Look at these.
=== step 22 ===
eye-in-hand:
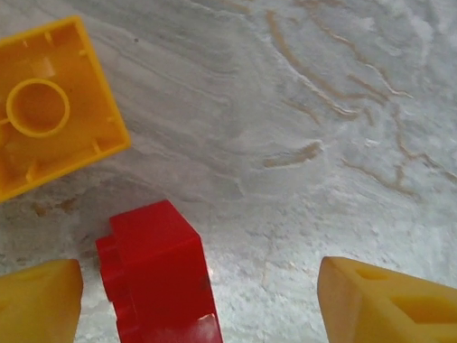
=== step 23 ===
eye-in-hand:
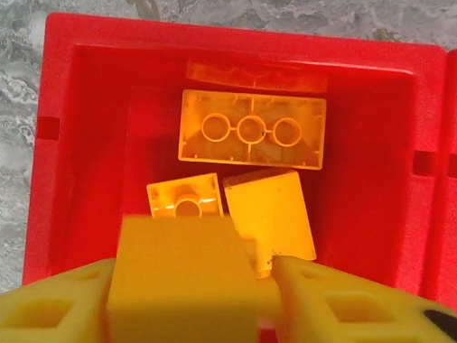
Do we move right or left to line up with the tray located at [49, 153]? Left.
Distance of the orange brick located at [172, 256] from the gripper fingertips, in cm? About 1.8 centimetres.
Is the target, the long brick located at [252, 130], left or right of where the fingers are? Right.
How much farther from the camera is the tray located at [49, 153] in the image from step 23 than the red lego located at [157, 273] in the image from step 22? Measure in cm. 2.4 centimetres.
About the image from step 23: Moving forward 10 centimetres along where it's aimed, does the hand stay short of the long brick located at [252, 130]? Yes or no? No.
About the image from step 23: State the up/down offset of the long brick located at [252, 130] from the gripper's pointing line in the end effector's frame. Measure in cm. 1.1 centimetres up.
